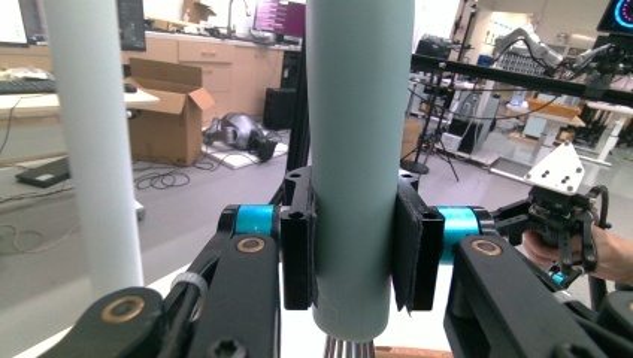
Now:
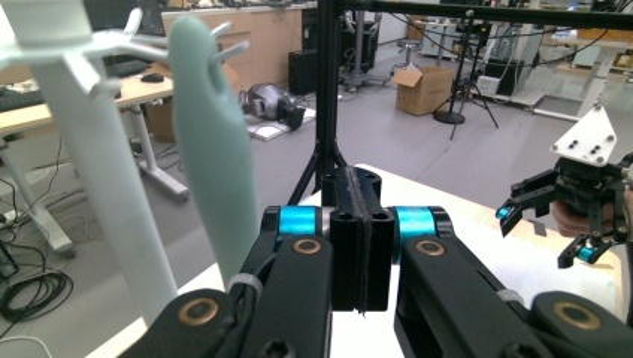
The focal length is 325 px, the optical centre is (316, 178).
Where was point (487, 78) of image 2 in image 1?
[450, 135]
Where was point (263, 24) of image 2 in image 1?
[245, 58]
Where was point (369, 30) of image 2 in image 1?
hidden
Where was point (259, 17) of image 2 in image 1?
[242, 50]
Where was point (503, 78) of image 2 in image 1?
[465, 136]
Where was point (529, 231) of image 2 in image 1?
hidden
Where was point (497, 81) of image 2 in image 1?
[459, 139]
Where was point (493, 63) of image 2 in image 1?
[456, 122]
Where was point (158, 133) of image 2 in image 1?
hidden
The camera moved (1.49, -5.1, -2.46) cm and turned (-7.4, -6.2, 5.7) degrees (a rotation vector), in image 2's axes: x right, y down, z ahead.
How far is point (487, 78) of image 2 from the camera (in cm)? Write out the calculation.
In image 1: (450, 135)
Lens distortion: small
Without the rotation = (450, 135) rotated by (7.4, 6.2, -5.7) degrees = (490, 72)
Disparity in y = 72 - 78 = -6 px, too small to triangulate
Depth ≈ 332.8 cm
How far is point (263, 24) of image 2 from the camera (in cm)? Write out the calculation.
In image 1: (245, 58)
Lens distortion: small
Without the rotation = (245, 58) rotated by (7.4, 6.2, -5.7) degrees = (264, 17)
Disparity in y = 17 - 24 = -7 px, too small to triangulate
Depth ≈ 310.2 cm
